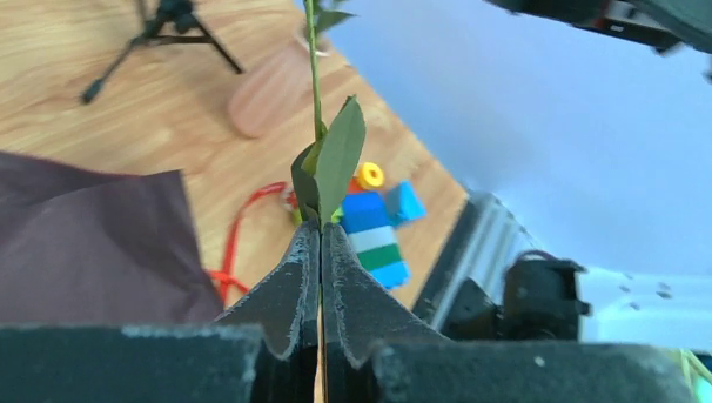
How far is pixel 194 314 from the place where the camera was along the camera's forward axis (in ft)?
1.198

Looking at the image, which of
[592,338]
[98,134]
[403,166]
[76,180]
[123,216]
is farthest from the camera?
[403,166]

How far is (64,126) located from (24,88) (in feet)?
0.140

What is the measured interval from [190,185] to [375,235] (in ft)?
0.606

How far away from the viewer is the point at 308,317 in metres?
0.083

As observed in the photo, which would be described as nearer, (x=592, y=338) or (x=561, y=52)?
(x=592, y=338)

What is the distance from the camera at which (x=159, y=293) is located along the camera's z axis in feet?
1.145

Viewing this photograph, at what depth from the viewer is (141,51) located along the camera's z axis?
48.3cm

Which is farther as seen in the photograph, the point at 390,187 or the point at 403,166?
the point at 403,166

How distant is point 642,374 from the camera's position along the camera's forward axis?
3.5cm

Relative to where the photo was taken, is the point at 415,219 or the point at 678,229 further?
the point at 678,229

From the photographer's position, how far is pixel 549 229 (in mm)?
803

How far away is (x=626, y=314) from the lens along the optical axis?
44.8 centimetres

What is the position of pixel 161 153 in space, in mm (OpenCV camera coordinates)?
(-173, -43, 440)

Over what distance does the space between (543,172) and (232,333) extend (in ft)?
2.568

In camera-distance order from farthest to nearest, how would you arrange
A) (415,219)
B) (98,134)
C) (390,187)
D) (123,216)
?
(390,187) > (415,219) > (98,134) > (123,216)

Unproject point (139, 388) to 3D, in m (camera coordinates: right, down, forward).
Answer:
(-0.014, 0.012, 0.032)

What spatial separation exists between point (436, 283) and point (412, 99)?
0.315 m

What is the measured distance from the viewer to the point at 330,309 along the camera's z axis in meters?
0.086

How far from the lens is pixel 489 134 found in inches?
30.24

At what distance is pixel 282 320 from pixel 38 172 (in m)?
0.353

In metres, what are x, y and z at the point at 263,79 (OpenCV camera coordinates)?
(-0.087, -0.115, 0.468)

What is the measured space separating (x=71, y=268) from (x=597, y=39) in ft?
2.093
